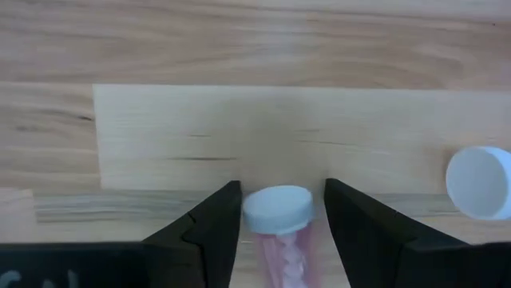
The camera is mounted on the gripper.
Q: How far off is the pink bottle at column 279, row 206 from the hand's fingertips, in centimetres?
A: Close to 0.7 centimetres.
